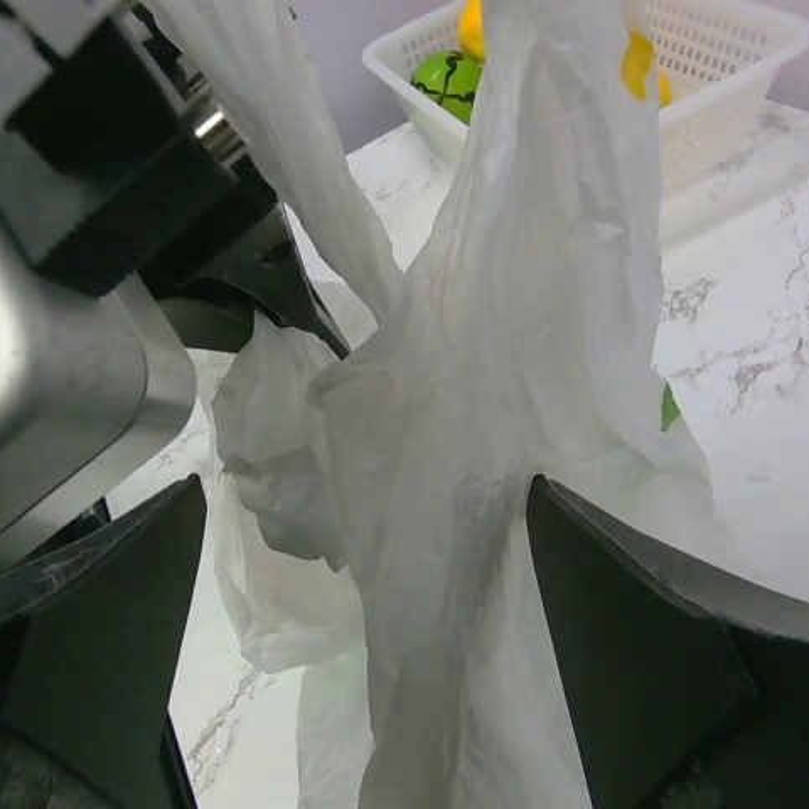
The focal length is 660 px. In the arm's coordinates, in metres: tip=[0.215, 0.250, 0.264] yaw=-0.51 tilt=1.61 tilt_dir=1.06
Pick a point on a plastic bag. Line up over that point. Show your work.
Plastic bag: at (407, 514)
Where the gripper would land: (496, 774)
Offset right in the image ≈ 0.009 m, ignoring height (the point only appears left of the landing spot because of the viewpoint)
Offset up in the image ≈ -0.006 m, ignoring height (the point only appears above the landing spot because of the viewpoint)
Image right, in the arm's axes = (cos(yaw), sin(yaw)) = (cos(-0.51), sin(-0.51)) = (0.873, -0.488)
Image up, in the arm's axes = (-sin(yaw), cos(yaw)) = (0.488, 0.873)
Move = offset right · image right + offset up · image up = 0.009 · (0.873, -0.488) + (-0.006) · (0.488, 0.873) = (0.005, -0.010) m
Goal = tip + move = (0.215, 0.250) + (0.005, -0.010) = (0.220, 0.240) m
Length of the move = √(0.005² + (-0.010)²) = 0.011 m
Already lined up (within 0.02 m)? 0.011 < 0.02, so yes
